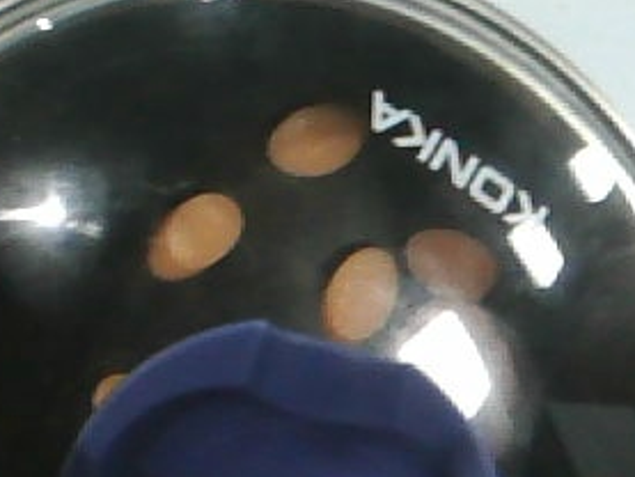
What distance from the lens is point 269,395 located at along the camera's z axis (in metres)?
0.153

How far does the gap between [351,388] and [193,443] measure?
0.075 feet

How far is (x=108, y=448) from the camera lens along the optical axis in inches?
5.85

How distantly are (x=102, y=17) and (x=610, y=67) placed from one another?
0.159 metres

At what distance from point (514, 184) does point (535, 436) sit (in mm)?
88

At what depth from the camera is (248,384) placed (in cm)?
15.1

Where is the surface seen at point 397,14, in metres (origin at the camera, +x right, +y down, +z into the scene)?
(0.014, -0.038, 0.193)

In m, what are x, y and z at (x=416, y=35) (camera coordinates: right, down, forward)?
(0.017, -0.035, 0.193)

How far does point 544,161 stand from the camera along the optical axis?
196mm

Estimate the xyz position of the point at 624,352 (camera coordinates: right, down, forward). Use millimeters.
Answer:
(54, 20, 204)

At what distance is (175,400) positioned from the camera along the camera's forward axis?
0.150m

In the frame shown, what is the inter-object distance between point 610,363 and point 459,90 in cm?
5.5

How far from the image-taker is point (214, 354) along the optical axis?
0.149 m

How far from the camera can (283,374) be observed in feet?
0.498

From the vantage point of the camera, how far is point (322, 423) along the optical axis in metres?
0.156

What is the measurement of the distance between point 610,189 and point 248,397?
0.082 metres

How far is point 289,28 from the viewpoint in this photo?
19.0 centimetres
